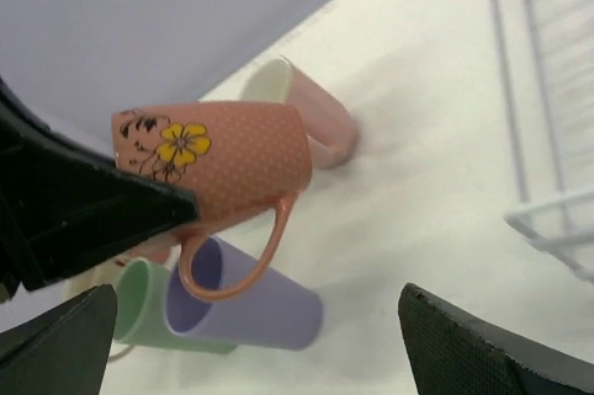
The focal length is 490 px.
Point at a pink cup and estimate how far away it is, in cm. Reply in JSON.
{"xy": [316, 101], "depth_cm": 44.3}
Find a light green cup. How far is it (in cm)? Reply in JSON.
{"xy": [143, 331], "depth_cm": 45.5}
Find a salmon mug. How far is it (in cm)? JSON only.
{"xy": [237, 153], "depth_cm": 24.9}
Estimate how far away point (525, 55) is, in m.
0.38
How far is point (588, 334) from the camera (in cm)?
28.6
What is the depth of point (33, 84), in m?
0.90
